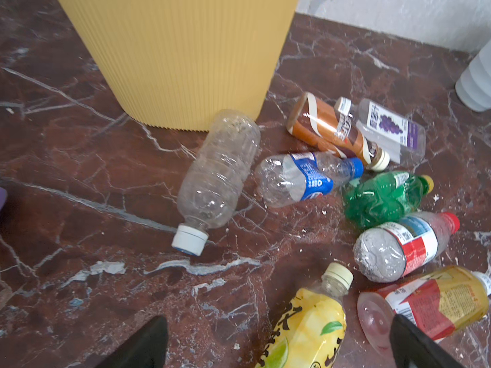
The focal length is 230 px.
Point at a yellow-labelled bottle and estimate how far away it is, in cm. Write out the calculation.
Location: (299, 348)
Edges: (274, 326), (335, 357)
Size in the image = √((335 - 274)² + (357 - 326)²) = 68 px
Actual size ≈ 6.3 cm
Distance = focal length × actual size / size in the image = 230 × 6.3 / 68 = 21.3 cm
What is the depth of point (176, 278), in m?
0.250
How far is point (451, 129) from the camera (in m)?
0.474
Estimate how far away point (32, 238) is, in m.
0.230
